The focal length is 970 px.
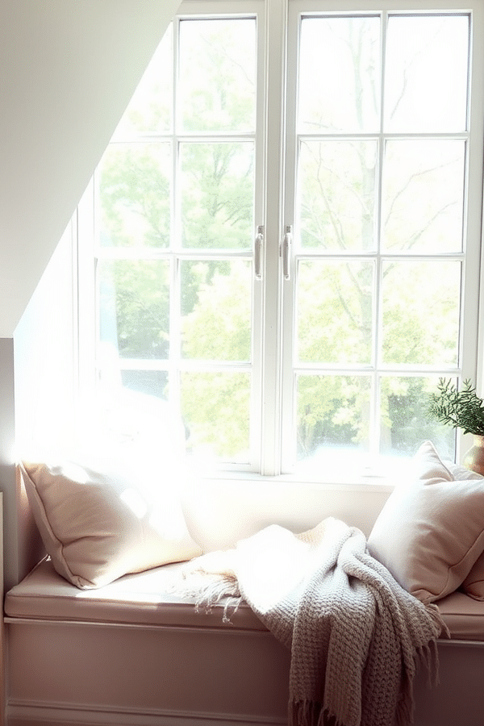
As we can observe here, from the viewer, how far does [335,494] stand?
2.99 metres

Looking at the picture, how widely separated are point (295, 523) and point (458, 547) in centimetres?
65

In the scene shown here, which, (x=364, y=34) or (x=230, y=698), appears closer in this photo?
(x=230, y=698)

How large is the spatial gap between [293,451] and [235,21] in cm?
139

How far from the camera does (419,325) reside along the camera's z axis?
3079 millimetres

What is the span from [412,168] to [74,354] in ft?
4.07

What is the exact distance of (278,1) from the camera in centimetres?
300

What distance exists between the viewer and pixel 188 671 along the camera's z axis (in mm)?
2575

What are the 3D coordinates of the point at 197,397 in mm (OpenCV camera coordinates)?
(-147, 113, 3187)

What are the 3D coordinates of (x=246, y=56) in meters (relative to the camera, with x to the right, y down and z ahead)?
(0.01, -0.98, 3.09)

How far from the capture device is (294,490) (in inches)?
119

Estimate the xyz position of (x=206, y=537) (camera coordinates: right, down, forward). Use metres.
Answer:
(-0.11, 0.55, 3.05)

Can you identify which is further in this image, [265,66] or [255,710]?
[265,66]

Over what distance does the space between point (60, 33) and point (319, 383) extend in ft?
5.02

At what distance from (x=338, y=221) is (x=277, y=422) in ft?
2.20

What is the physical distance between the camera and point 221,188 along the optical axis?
3120mm

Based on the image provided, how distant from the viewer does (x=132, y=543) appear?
271 cm

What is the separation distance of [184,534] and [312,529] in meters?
0.39

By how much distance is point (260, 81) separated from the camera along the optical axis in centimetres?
306

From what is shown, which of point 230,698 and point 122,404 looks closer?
point 230,698

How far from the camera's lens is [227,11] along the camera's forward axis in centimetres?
305
